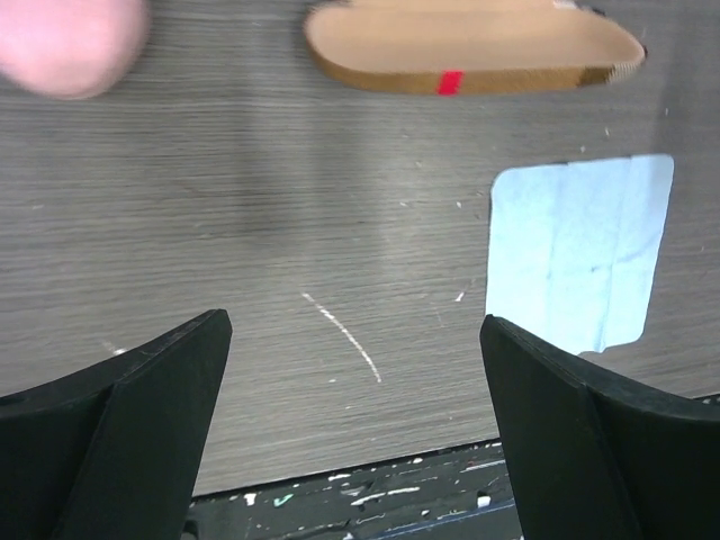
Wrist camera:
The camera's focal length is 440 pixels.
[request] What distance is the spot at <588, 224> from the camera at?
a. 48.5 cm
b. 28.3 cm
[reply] b
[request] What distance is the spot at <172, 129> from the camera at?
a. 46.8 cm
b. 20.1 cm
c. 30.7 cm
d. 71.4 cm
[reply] b
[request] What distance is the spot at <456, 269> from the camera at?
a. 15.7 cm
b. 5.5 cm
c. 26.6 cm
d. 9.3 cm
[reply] c
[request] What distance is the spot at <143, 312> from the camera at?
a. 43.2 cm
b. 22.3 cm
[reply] b
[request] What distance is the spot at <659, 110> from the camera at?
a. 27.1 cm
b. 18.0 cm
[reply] a
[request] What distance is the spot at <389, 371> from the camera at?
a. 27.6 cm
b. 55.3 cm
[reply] a
